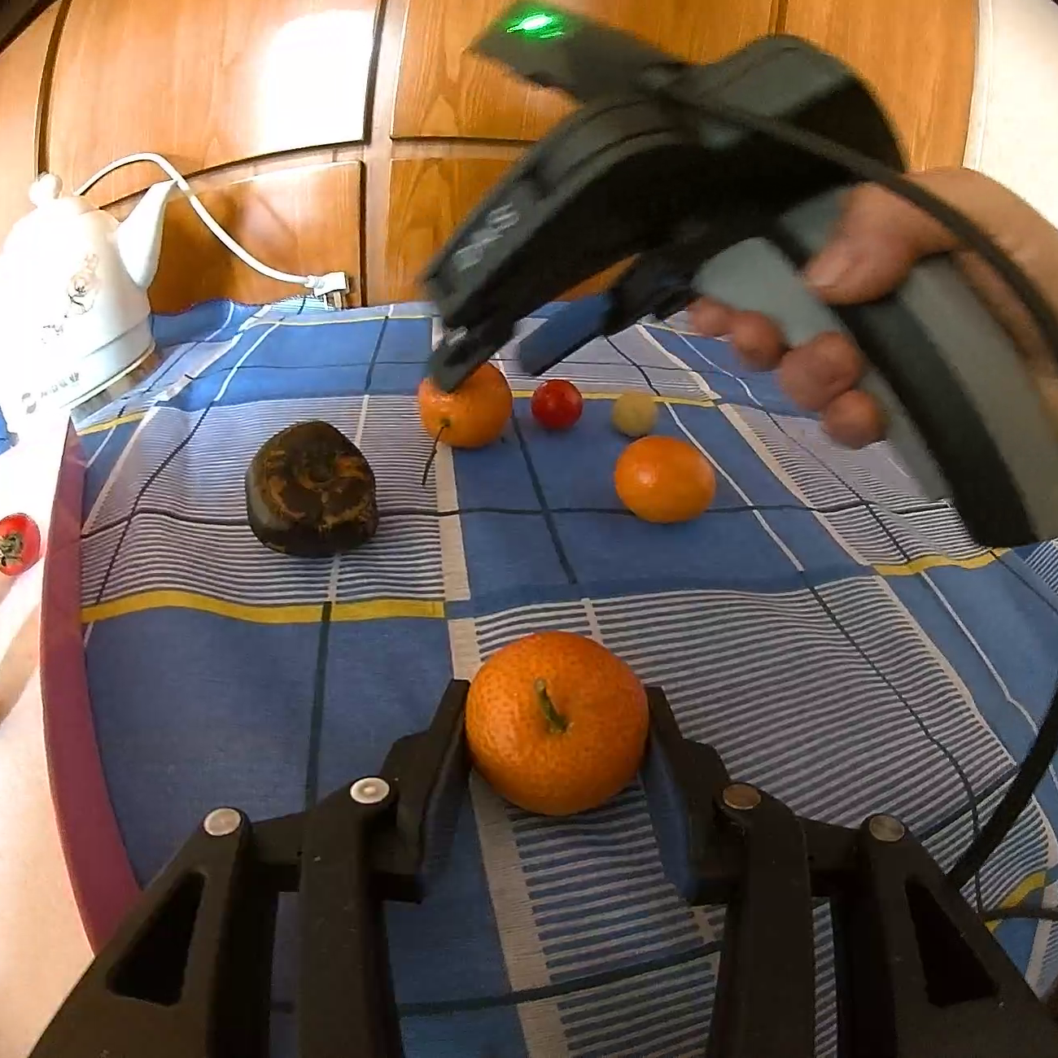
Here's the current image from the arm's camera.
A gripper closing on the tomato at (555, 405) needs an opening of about 1.0 in.
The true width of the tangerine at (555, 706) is 1.5 in.
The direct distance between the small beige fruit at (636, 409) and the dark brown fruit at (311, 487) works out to 6.4 in.
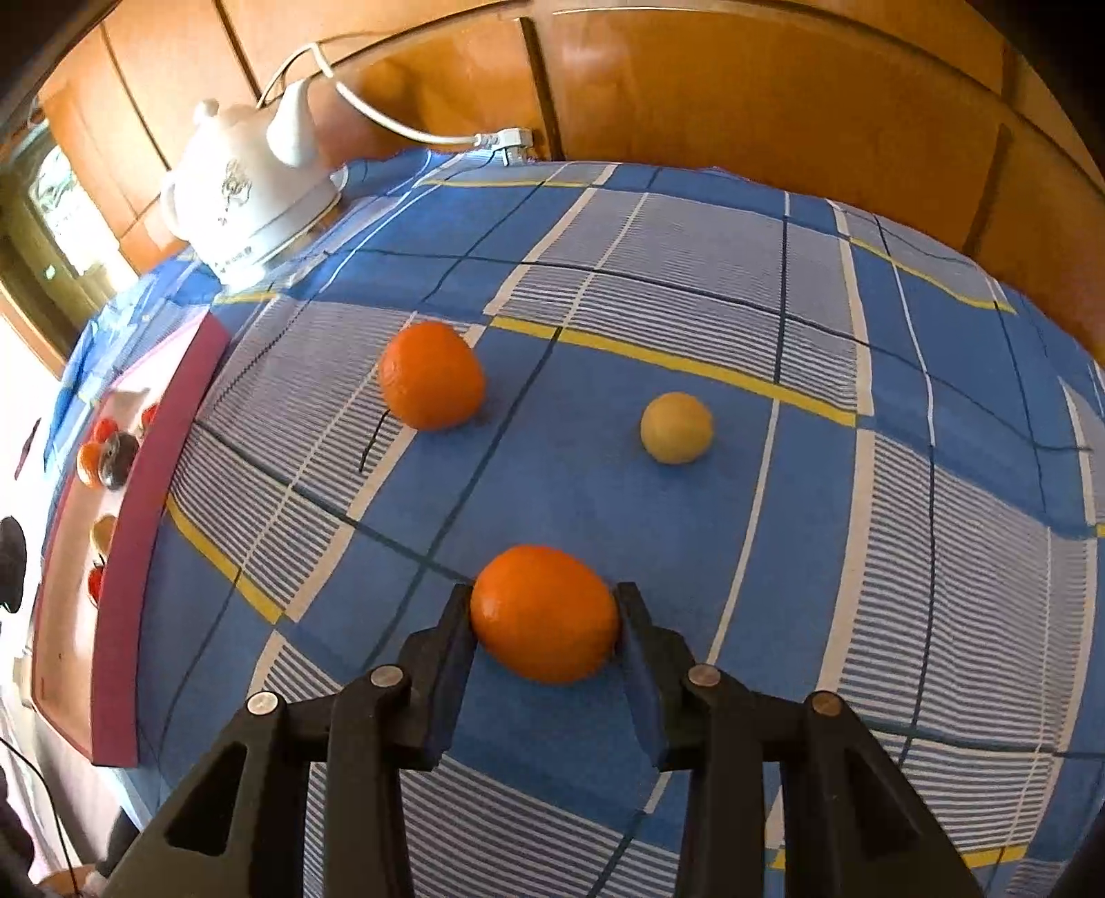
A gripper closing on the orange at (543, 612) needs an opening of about 1.5 in.
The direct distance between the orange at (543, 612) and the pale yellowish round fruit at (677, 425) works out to 2.8 in.
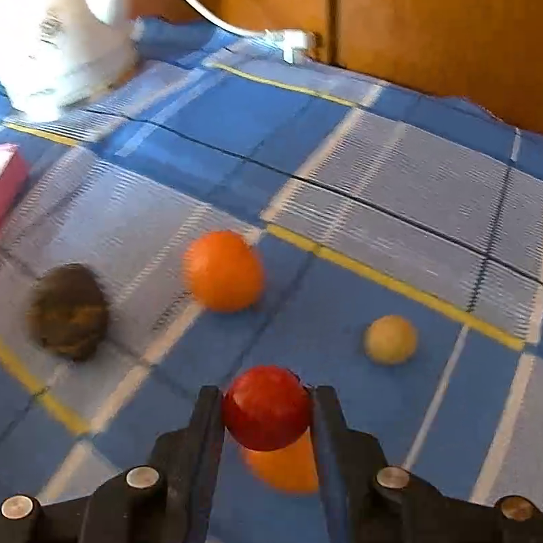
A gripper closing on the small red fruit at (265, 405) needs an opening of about 1.0 in.
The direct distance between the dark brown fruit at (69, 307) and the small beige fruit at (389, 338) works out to 6.2 in.
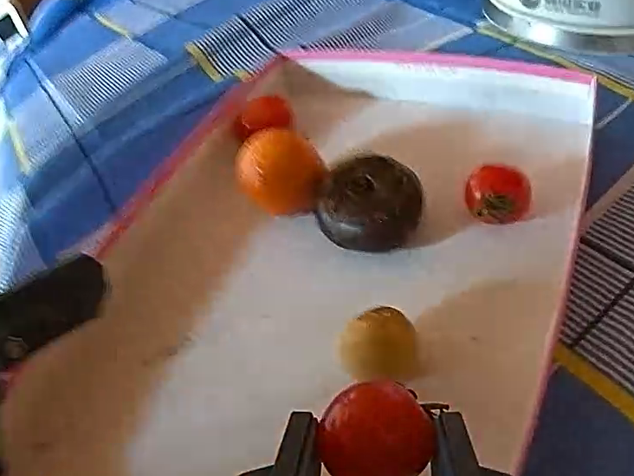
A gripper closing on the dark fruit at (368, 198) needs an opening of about 1.7 in.
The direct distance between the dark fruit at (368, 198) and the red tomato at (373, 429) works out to 4.6 in.
